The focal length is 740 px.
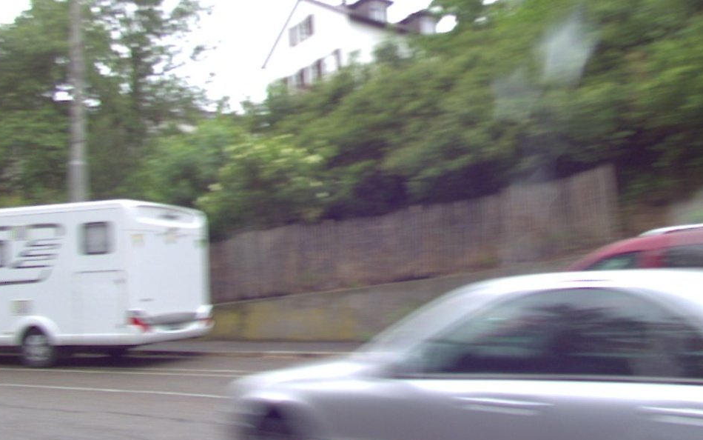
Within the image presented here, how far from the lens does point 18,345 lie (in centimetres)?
1316

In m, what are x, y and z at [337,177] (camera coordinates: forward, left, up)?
(18.55, 0.34, 1.02)

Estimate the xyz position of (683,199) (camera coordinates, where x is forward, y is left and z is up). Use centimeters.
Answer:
(1380, -629, 38)

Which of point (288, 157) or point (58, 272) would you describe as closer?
point (58, 272)

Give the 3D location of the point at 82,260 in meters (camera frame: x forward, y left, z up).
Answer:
(12.58, 4.51, -0.68)

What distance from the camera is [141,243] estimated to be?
12.5 metres

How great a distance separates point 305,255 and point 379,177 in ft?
13.2

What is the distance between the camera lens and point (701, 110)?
12.9 meters

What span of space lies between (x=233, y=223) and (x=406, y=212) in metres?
4.56

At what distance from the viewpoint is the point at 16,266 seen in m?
13.1

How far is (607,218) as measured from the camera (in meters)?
13.7

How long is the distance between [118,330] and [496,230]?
745cm

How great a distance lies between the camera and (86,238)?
12.6m

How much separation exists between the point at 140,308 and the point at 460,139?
23.4 feet

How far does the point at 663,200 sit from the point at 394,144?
6219mm

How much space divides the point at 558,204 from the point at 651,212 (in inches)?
111

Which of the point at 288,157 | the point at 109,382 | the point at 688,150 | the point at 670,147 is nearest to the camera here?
the point at 109,382

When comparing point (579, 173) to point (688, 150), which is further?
point (579, 173)

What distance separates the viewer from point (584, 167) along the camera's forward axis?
16032mm

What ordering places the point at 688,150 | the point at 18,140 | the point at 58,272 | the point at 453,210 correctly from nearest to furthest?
the point at 58,272 < the point at 688,150 < the point at 453,210 < the point at 18,140

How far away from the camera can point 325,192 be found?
1772 cm

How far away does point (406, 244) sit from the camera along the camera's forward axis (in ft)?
51.2

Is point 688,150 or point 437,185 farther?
point 437,185
